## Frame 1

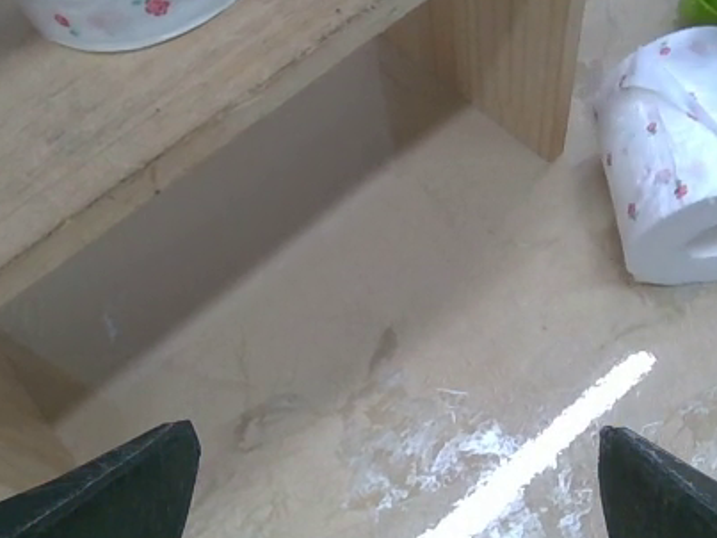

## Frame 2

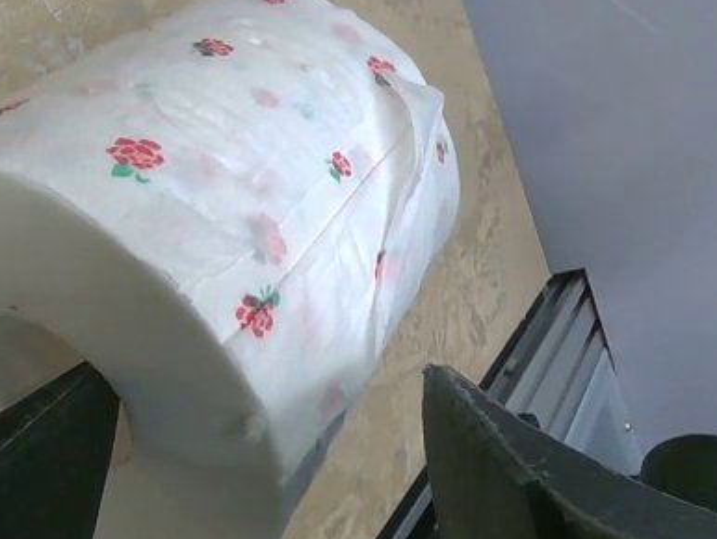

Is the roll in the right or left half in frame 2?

Left.

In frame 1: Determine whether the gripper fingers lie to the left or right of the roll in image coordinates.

Left.

